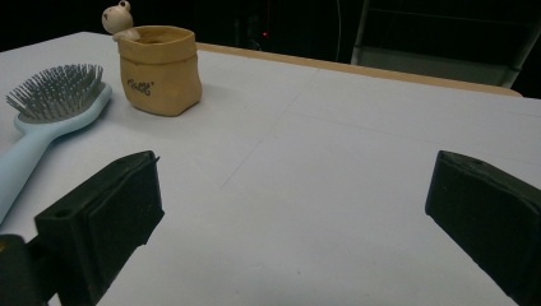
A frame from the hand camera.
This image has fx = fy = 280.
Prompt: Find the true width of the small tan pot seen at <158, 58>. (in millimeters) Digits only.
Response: 76

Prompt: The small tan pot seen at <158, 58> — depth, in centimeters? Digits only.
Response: 26

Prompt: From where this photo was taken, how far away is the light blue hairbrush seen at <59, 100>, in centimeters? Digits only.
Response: 27

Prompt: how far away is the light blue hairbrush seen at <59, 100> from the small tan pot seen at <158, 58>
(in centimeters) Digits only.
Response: 11

